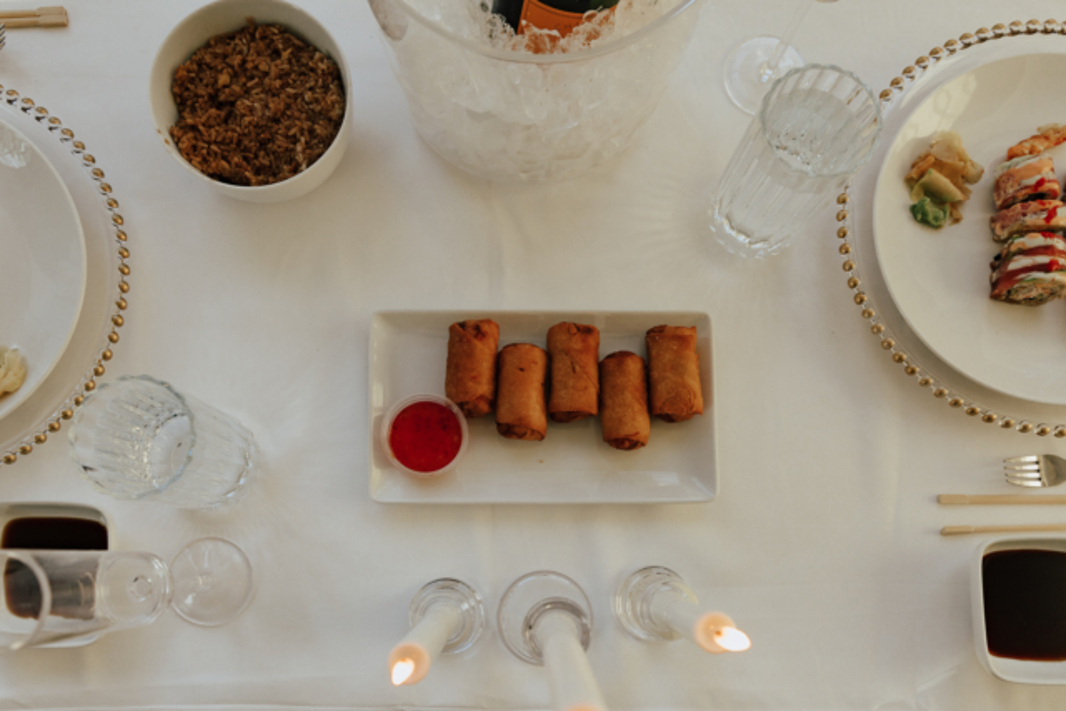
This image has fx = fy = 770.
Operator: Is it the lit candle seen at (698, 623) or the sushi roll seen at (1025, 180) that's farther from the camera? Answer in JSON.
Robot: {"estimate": "sushi roll"}
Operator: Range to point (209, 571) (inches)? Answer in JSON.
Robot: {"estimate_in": 24.7}
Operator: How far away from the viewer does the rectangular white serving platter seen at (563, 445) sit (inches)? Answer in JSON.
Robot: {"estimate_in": 25.7}
